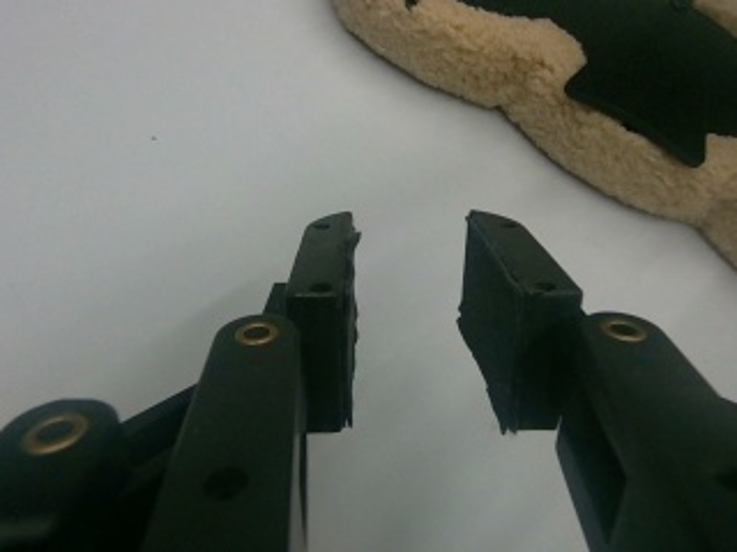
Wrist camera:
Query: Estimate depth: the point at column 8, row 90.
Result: ~6.4 inches
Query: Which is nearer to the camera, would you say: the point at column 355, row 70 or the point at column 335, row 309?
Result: the point at column 335, row 309
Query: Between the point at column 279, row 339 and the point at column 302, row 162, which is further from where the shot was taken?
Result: the point at column 302, row 162
